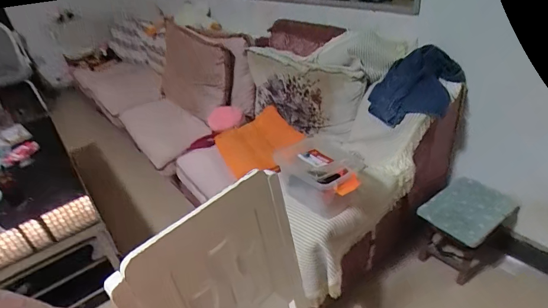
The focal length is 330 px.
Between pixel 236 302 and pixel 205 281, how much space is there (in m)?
0.11

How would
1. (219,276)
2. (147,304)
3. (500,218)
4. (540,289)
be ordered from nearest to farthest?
(147,304) < (219,276) < (540,289) < (500,218)

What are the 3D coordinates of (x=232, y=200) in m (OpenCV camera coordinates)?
(-0.084, 0.094, 0.675)

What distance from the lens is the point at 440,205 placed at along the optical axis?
1461 millimetres

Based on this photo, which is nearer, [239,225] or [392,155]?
[239,225]

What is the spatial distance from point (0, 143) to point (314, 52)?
77.83 inches

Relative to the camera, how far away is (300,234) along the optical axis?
112.0 cm

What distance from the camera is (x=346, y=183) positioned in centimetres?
105.0

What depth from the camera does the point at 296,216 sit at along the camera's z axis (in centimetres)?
110.7

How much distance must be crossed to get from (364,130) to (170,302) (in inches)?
43.69

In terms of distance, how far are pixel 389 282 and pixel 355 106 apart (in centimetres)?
88.1

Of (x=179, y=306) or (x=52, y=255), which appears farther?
(x=52, y=255)

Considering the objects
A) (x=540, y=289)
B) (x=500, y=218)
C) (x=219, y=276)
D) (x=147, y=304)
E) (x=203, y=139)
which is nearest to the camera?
(x=147, y=304)

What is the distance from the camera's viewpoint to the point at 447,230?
4.520 feet

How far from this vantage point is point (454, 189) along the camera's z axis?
4.947 ft

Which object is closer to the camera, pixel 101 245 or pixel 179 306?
pixel 179 306

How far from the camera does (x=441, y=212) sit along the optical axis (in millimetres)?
1381

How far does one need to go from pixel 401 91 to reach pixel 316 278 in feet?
2.53

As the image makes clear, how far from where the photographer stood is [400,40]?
1433mm

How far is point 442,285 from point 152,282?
1.47 meters

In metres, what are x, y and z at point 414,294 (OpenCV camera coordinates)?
(0.527, 0.527, 1.255)

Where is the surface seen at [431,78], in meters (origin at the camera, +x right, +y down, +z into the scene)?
(0.611, -0.292, 1.297)

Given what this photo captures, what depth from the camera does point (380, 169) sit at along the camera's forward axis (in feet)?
4.32
